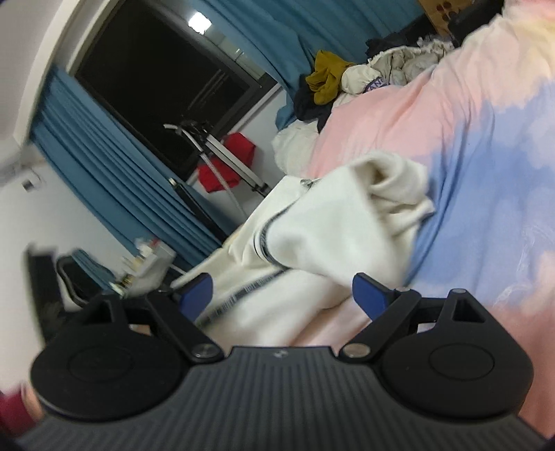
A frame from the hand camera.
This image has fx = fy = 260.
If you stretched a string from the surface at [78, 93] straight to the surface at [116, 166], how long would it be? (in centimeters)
Estimated: 69.0 cm.

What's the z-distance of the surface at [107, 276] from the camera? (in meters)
About 1.677 m from the camera.

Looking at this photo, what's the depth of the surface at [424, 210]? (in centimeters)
About 21.0 cm from the camera.

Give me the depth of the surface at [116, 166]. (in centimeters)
Around 161.9 cm.

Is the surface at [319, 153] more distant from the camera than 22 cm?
Yes.

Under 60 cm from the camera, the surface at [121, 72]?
No.

